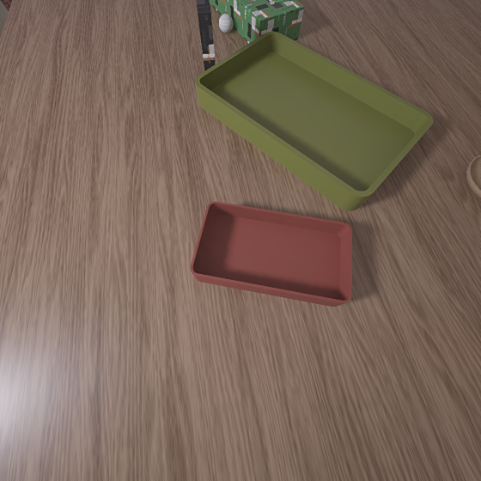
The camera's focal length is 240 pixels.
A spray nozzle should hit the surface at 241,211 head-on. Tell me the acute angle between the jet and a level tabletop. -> About 1°
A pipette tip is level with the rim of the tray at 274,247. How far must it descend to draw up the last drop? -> About 0.028 meters
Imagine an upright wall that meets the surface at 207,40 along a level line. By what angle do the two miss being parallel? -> About 0°
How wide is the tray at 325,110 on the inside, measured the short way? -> About 0.191 meters
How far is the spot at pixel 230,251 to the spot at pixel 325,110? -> About 0.299 meters
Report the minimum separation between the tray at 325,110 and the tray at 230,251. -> About 0.040 meters
